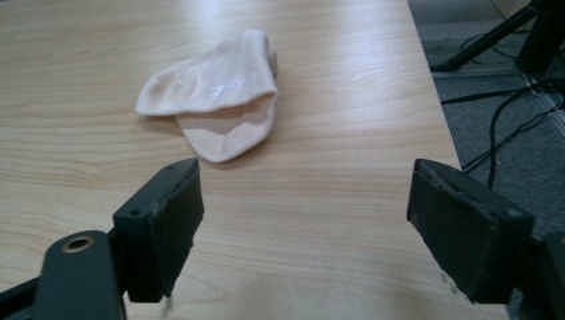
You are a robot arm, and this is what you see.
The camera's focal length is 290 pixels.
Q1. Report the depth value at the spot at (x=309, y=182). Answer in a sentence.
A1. The spot at (x=309, y=182) appears at a camera distance of 15.0 cm.

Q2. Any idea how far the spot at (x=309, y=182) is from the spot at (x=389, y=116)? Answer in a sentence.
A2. Going straight from the spot at (x=309, y=182) to the spot at (x=389, y=116) covers 6.7 cm.

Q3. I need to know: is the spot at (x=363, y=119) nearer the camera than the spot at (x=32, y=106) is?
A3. yep

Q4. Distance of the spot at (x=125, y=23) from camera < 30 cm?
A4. nope

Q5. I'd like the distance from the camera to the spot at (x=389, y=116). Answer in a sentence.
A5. From the viewpoint of this photo, the spot at (x=389, y=116) is 17.3 cm away.

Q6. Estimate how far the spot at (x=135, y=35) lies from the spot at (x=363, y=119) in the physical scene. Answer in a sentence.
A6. The spot at (x=363, y=119) and the spot at (x=135, y=35) are 28.9 cm apart.

